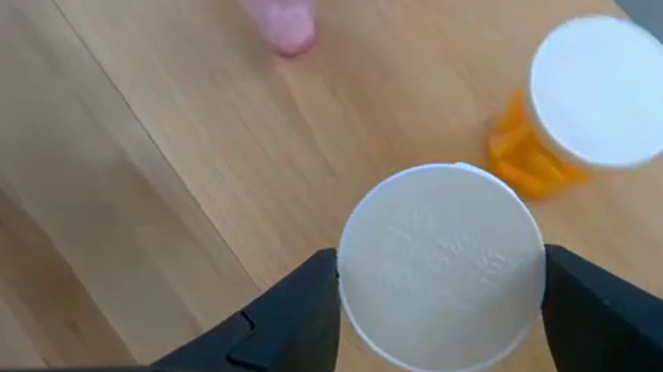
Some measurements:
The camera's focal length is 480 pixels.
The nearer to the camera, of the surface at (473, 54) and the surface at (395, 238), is the surface at (395, 238).
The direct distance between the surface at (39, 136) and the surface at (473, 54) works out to 30.8 cm.
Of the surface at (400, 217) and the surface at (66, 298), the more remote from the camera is the surface at (66, 298).
